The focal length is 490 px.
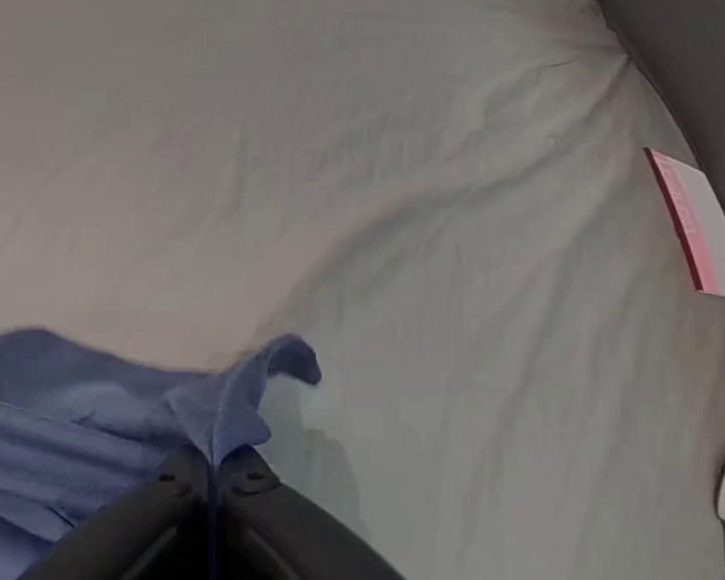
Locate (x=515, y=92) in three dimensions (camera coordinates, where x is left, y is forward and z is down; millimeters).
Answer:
(-194, 553, -226)

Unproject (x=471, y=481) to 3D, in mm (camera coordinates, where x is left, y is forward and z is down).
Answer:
(-79, 318, 127)

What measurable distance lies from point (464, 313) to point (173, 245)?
0.720 feet

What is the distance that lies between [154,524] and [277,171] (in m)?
0.332

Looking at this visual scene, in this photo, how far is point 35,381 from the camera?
23.2 cm

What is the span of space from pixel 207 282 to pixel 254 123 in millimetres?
157

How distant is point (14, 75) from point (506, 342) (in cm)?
47.9

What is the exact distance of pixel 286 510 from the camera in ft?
0.273

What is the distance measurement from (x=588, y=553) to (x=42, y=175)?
0.500 metres

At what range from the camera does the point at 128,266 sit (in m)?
0.298

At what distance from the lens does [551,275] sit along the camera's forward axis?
428 mm

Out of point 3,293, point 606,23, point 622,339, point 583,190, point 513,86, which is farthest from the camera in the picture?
point 606,23

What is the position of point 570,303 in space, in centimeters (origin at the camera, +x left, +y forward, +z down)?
(-18.5, 42.0, 1.4)

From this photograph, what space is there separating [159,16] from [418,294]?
38.0 centimetres

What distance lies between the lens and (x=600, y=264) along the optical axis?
460 mm

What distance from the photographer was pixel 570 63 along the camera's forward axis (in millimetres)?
657

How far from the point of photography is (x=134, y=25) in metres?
0.406

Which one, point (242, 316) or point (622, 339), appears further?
point (622, 339)

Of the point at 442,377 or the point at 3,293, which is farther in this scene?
the point at 442,377

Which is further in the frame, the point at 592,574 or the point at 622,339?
the point at 622,339

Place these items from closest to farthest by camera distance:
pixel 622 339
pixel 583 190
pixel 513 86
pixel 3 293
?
pixel 3 293
pixel 622 339
pixel 583 190
pixel 513 86

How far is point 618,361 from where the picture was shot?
413 millimetres

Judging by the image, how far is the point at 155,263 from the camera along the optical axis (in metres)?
0.305
